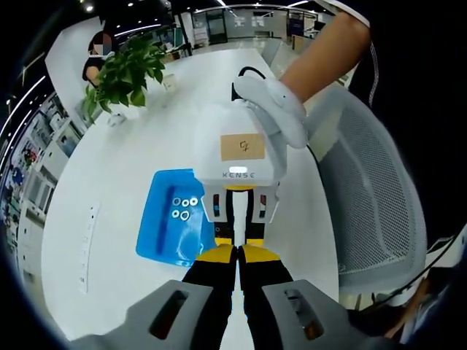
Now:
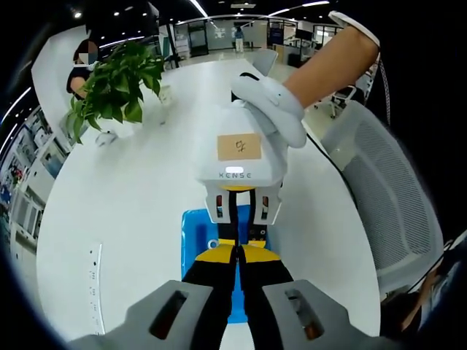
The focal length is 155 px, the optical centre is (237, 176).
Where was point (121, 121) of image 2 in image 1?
[127, 105]
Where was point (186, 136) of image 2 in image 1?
[180, 118]
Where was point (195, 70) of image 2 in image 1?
[206, 58]
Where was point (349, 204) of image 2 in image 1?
[317, 187]
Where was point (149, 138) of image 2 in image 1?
[151, 120]
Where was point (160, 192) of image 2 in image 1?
[151, 162]
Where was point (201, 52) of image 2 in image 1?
[220, 40]
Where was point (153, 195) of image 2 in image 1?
[145, 164]
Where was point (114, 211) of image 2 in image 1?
[114, 177]
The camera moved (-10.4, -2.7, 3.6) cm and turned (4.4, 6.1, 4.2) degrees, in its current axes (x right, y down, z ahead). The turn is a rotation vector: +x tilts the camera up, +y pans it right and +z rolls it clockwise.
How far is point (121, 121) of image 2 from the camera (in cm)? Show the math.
In image 1: (127, 105)
Lens distortion: too large to triangulate
Depth by eye ≈ 33.4 cm
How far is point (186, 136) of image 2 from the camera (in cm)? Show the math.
In image 1: (180, 118)
Lens distortion: too large to triangulate
Depth by eye ≈ 42.0 cm
